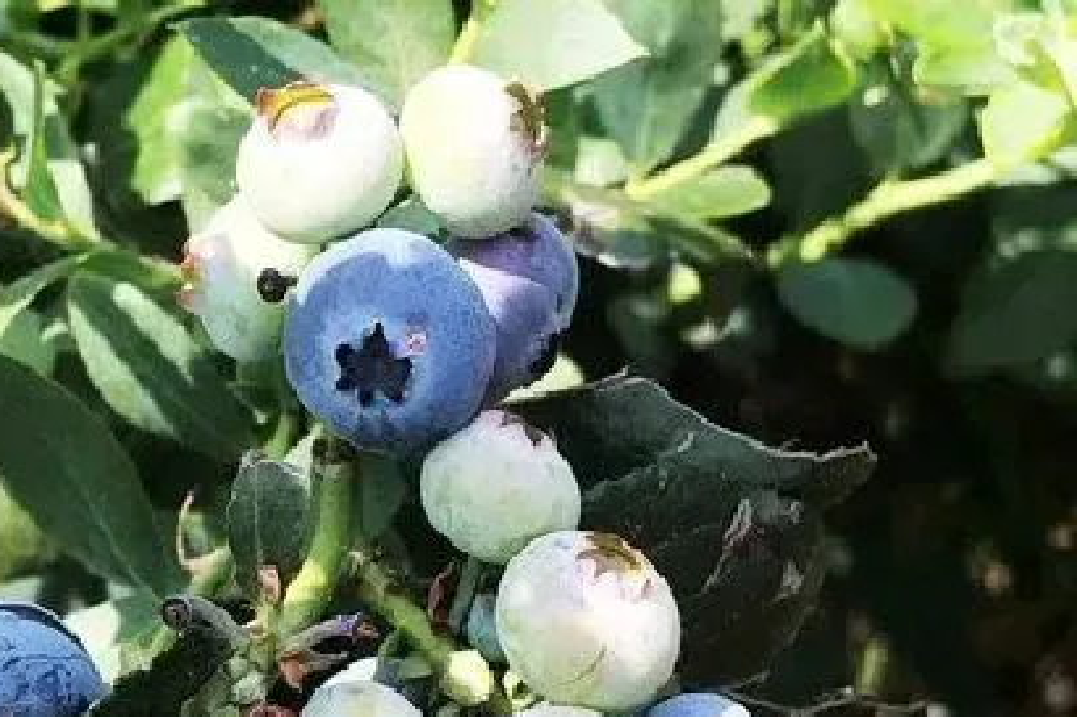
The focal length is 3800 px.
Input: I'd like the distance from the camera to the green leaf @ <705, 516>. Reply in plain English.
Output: It's 282 mm away.
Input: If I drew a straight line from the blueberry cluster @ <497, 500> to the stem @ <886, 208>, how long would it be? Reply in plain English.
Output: That's roughly 109 mm.
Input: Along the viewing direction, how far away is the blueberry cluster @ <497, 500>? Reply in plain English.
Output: 266 mm from the camera.
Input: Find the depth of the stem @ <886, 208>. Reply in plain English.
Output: I'd say 362 mm.
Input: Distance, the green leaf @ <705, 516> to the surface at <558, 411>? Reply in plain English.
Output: That's roughly 14 mm.
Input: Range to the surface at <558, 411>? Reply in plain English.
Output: Roughly 286 mm from the viewpoint.
